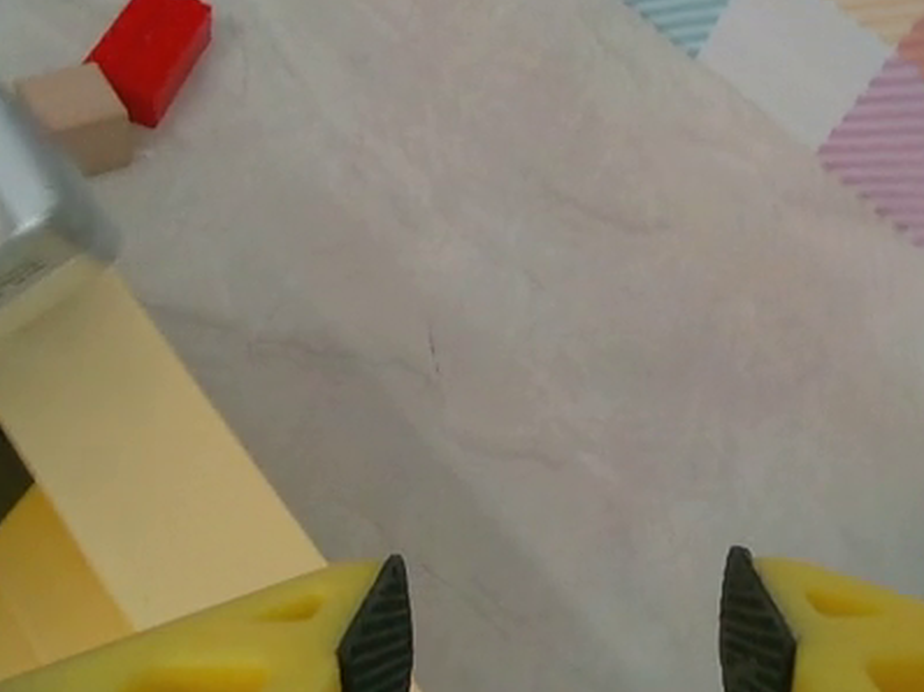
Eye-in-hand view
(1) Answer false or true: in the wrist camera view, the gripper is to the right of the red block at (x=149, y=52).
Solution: true
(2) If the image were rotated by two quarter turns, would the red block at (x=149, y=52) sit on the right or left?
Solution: right
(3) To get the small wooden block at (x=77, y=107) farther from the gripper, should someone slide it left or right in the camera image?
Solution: left
